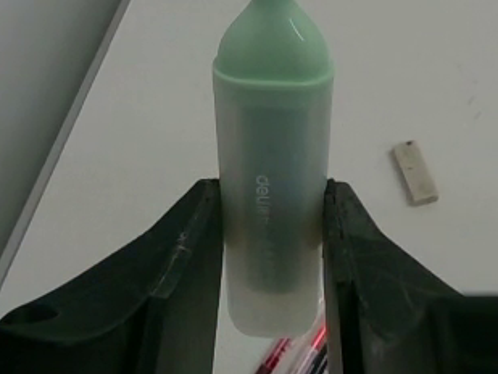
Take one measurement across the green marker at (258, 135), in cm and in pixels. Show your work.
Real size ~ 2.3 cm
Edge pixels: (218, 135), (327, 135)
Size in pixels = 327 - 218 = 109 px
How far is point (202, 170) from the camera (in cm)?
52.7
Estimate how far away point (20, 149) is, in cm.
64.1
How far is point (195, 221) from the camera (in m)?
0.114
